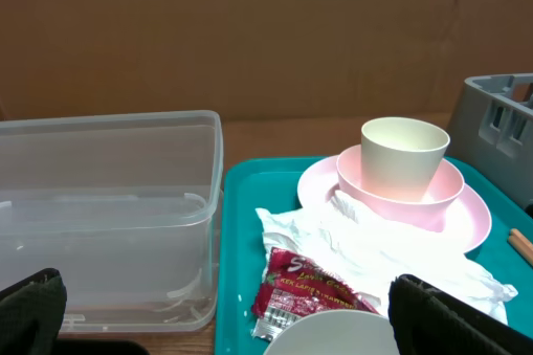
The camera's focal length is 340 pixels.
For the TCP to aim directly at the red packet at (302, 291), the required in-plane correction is 5.4 cm to the right and 12.1 cm down.
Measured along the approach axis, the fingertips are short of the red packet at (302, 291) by 11.4 cm.
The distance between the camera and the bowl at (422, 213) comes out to 30.2 cm.
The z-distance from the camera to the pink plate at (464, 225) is 32.4 cm.
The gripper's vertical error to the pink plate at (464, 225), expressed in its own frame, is 12.1 cm down.
